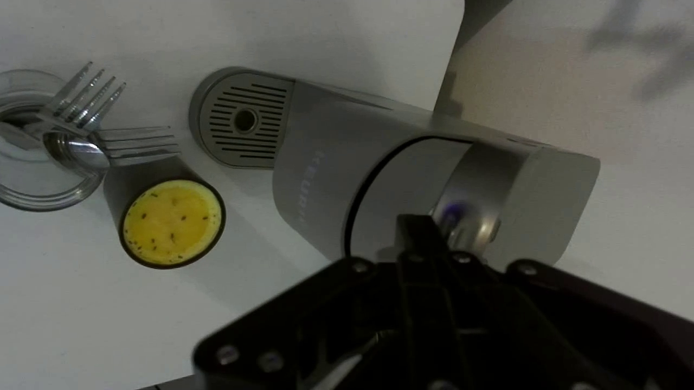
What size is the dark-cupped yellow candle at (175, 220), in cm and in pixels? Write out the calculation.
Physical span ≈ 8.6 cm
Edges: (131, 255), (213, 192)
Span in pixels = sqrt((213 - 131)^2 + (255 - 192)^2) = 103 px
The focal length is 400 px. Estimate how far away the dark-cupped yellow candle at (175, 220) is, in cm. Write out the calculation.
Depth = focal length * physical span / span in pixels = 400 * 8.6 / 103 = 33.4 cm
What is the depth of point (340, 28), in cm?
48.0
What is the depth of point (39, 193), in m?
0.254
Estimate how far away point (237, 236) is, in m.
0.516
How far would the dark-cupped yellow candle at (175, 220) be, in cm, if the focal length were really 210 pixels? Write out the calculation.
Depth = focal length * physical span / span in pixels = 210 * 8.6 / 103 = 17.5 cm
